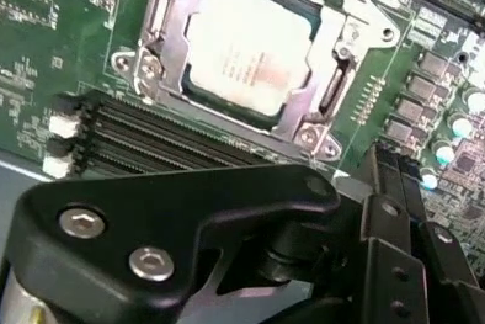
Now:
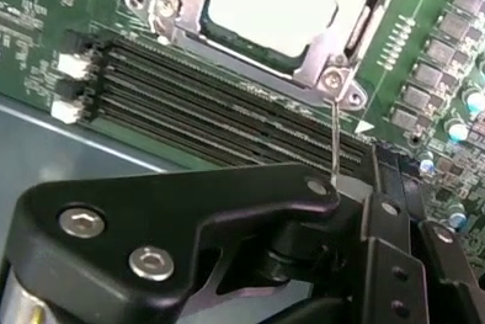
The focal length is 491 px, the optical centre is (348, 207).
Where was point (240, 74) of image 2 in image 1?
[221, 129]
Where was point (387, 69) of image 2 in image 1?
[360, 124]
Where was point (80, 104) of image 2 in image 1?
[70, 159]
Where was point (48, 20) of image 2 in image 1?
[39, 80]
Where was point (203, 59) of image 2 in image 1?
[186, 116]
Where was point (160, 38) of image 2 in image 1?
[145, 98]
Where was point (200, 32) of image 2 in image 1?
[182, 93]
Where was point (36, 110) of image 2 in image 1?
[28, 161]
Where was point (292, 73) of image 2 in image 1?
[270, 129]
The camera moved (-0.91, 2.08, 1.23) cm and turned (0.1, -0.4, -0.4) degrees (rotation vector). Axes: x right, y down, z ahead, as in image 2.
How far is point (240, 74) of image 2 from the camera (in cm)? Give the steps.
Same point in image 1: (221, 129)
Lens distortion: small
With the camera's turn undone = (221, 129) rotated by (-0.1, 0.4, 0.4) degrees = (225, 129)
Parallax in y = 129 - 74 = 55 px
Pixels from centre = 129 - 207 = -78 px
Depth = (focal length · move down - pixels from centre · move ahead) / parallax = (491 · 2.08 - (-78) · 1.23) / 55 = (1021.28 - (-95.94)) / 55 = 1117.22 / 55 = 20.3 cm
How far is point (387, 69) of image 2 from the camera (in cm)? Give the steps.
Same point in image 1: (360, 124)
Lens distortion: small
With the camera's turn undone = (360, 124) rotated by (-0.1, 0.4, 0.4) degrees = (364, 125)
Parallax in y = 125 - 69 = 56 px
Pixels from centre = 125 - 207 = -82 px
Depth = (focal length · move down - pixels from centre · move ahead) / parallax = (491 · 2.08 - (-82) · 1.23) / 56 = (1021.28 - (-100.86)) / 56 = 1122.14 / 56 = 20.0 cm
